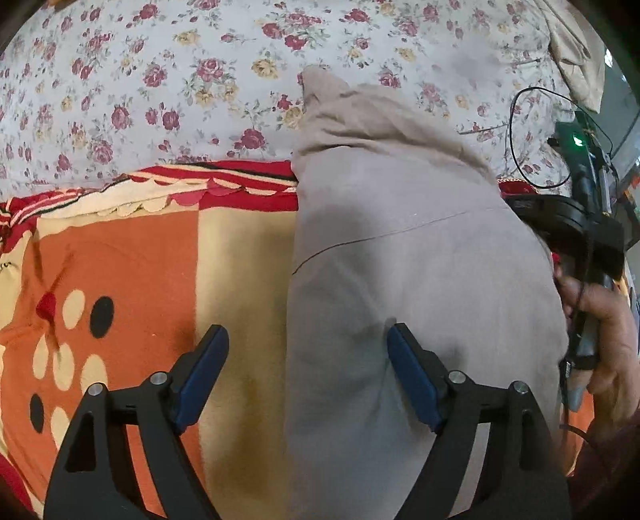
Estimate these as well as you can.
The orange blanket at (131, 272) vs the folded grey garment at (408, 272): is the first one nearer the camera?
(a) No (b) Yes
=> (a) No
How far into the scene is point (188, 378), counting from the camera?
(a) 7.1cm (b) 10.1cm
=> (a) 7.1cm
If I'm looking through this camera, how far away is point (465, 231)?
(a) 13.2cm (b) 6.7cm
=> (a) 13.2cm
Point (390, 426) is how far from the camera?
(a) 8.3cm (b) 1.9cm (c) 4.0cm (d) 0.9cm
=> (a) 8.3cm
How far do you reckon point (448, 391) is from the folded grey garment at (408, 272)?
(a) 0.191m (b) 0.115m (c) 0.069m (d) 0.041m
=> (c) 0.069m
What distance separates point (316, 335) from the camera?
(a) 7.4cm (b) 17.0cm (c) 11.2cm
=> (c) 11.2cm
